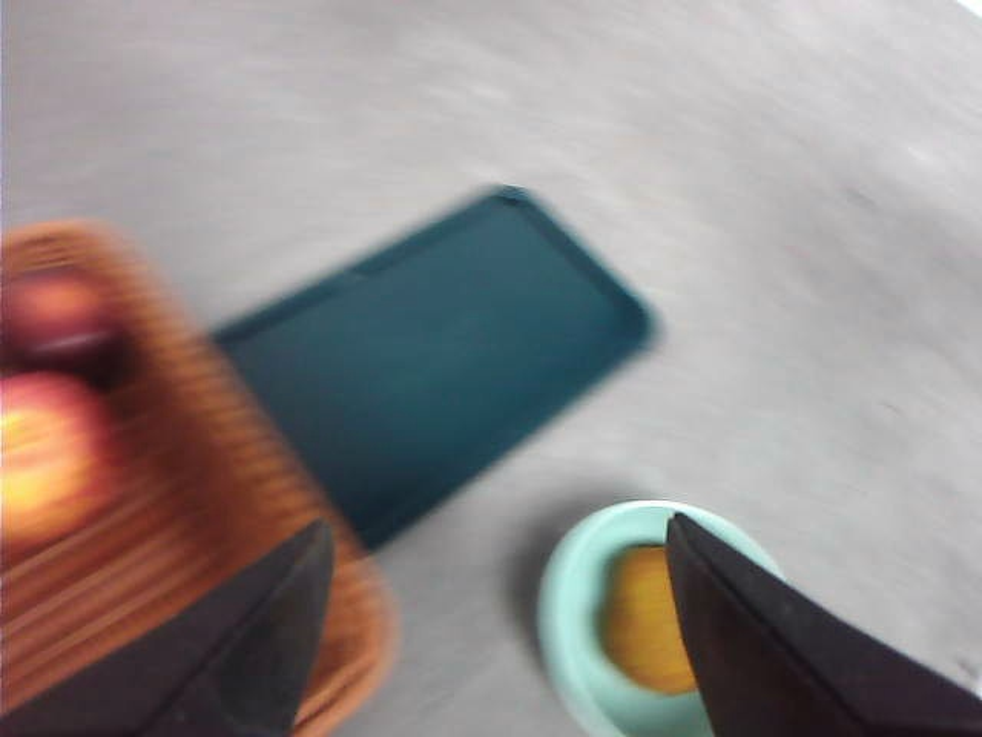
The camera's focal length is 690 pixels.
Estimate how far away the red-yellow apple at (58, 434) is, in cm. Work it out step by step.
True size: about 7.4 cm
Edge pixels: (58, 373), (58, 536)
Apparent size = 536 - 373 = 163 px
Depth = focal length * true size / apparent size = 690 * 7.4 / 163 = 31.3 cm
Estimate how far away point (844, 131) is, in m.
0.609
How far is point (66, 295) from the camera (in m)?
0.344
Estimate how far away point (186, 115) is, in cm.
50.0
